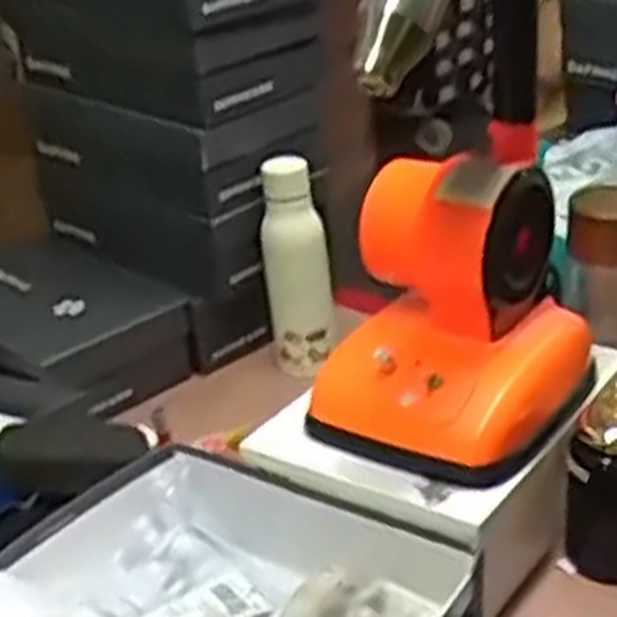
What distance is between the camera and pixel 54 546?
90.5 cm

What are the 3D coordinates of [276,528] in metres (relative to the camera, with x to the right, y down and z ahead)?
(-0.026, 0.187, 0.983)

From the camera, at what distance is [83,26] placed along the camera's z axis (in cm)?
119.6

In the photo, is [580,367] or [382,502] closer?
[382,502]

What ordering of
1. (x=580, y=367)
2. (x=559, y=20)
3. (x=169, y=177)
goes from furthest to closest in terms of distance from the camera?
(x=559, y=20)
(x=169, y=177)
(x=580, y=367)

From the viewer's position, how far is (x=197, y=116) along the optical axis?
112.4 centimetres

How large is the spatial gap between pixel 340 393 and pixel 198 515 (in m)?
0.182

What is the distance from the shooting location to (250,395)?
4.085ft

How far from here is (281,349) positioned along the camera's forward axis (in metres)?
1.241

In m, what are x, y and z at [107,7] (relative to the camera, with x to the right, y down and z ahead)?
(-0.195, -0.295, 1.158)

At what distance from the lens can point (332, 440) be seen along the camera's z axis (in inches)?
36.04

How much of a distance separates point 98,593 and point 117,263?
1.661 feet

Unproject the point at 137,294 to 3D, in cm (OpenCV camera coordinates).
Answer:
(-19.0, -1.5, 130.6)

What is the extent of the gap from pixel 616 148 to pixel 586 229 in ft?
0.773

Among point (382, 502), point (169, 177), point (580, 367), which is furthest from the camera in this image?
point (169, 177)

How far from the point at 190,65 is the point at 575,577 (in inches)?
22.97

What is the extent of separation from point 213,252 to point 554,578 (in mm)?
497

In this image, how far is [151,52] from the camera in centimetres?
114.0

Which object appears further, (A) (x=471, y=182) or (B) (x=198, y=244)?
(B) (x=198, y=244)

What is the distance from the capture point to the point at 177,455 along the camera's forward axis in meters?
0.967

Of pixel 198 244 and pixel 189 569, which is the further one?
pixel 198 244

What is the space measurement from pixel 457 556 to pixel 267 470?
0.569 feet

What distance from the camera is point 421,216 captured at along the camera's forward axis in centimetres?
88.8
